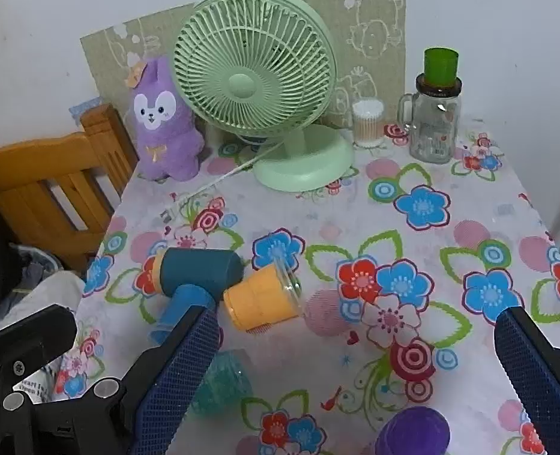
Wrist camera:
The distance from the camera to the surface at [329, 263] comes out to 481 mm.
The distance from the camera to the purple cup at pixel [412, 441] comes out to 242 mm.
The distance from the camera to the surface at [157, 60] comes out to 587 mm.
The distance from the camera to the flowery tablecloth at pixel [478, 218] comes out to 475 mm.
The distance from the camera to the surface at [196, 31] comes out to 382 mm.
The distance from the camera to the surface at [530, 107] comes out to 613 mm.
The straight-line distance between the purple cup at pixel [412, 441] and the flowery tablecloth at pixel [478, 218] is 350 mm.
